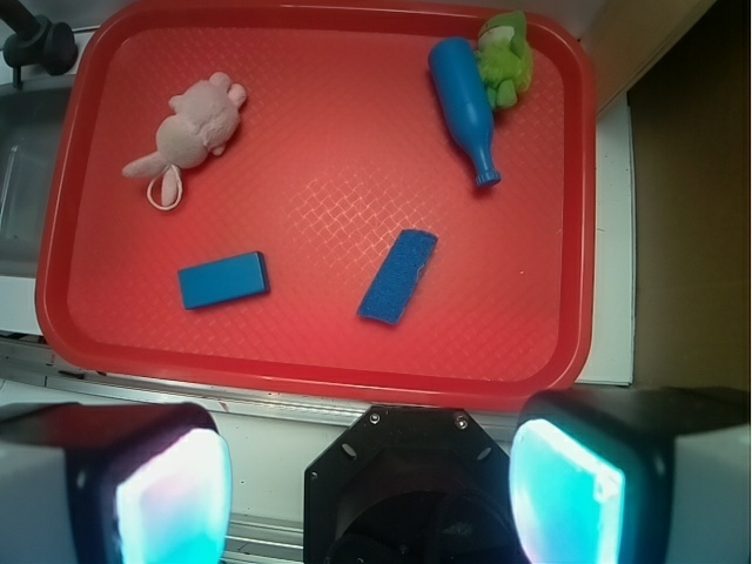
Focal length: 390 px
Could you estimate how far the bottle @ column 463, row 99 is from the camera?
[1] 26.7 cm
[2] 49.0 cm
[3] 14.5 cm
[1] 26.7 cm
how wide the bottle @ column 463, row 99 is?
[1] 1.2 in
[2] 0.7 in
[1] 1.2 in
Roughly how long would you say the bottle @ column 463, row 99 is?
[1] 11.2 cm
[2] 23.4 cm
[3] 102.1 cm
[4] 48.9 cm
[1] 11.2 cm
